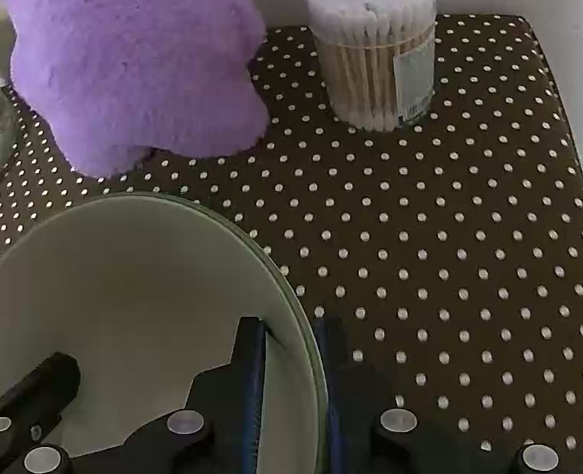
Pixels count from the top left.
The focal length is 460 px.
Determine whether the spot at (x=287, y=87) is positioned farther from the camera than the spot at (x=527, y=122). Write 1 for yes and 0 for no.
1

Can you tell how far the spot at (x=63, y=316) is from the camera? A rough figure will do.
Approx. 0.14 metres.

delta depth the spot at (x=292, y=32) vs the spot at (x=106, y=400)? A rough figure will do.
Approx. 0.12 metres.

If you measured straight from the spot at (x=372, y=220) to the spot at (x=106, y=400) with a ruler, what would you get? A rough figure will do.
Approx. 0.13 metres.

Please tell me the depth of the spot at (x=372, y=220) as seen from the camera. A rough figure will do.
Approx. 0.19 metres.

